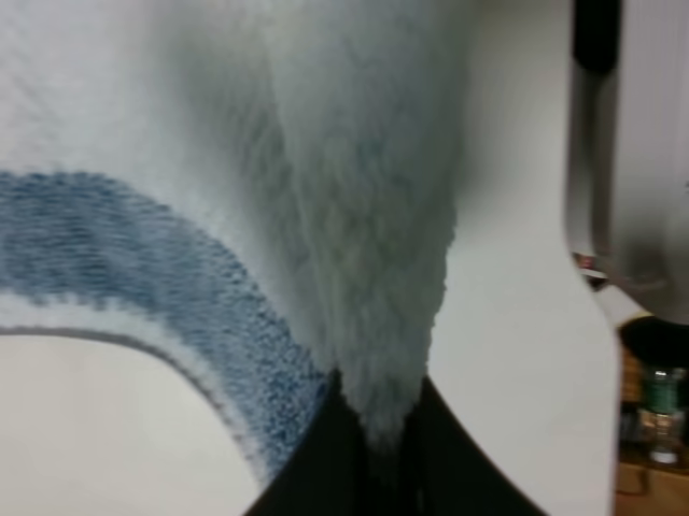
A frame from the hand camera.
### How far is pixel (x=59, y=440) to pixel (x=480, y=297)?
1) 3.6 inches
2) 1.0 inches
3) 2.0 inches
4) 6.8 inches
4

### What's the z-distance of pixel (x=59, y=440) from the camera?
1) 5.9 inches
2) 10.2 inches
2

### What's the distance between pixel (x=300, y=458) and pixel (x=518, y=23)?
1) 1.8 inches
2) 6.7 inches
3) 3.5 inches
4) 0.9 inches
2

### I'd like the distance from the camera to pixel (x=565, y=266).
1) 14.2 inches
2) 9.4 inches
2

